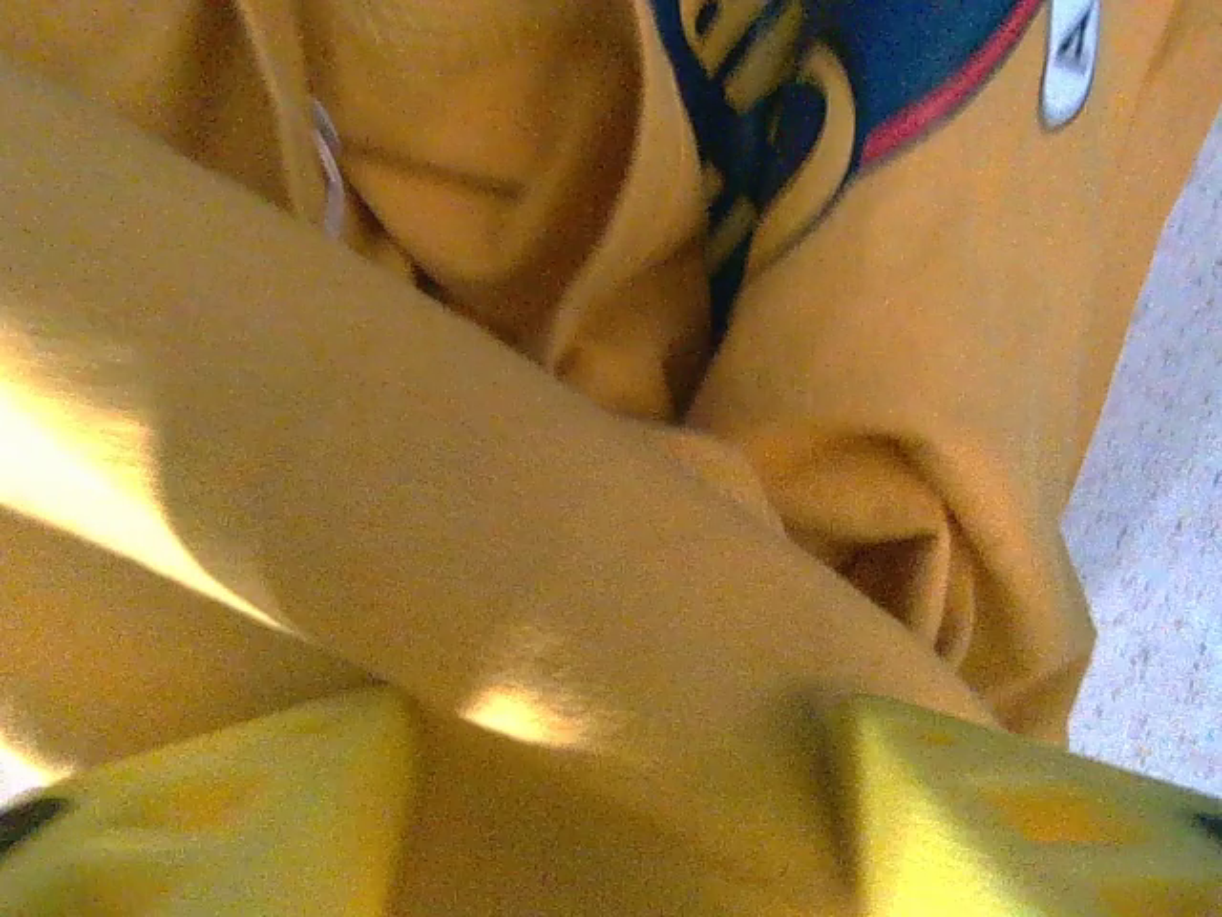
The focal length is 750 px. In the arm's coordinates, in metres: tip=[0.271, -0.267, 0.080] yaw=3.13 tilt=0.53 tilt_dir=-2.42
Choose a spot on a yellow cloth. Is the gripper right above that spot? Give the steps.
Yellow cloth: pixel (575, 577)
Going straight down, the gripper lands at: (621, 730)
Error right in the image ≈ -0.008 m
Error up in the image ≈ 0.022 m
Image right, in the arm's axes = (cos(yaw), sin(yaw)) = (cos(3.13), sin(3.13)) = (-1.000, 0.012)
Image up, in the arm's axes = (-sin(yaw), cos(yaw)) = (-0.012, -1.000)
Move = error right * image right + error up * image up = -0.008 * (-1.000, 0.012) + 0.022 * (-0.012, -1.000) = (0.008, -0.022) m
Goal = tip + move = (0.271, -0.267) + (0.008, -0.022) = (0.279, -0.289) m
Length of the move = sqrt(0.008^2 + (-0.022)^2) = 0.023 m
Lined up (within 0.02 m)? 0.023 >= 0.02, so no
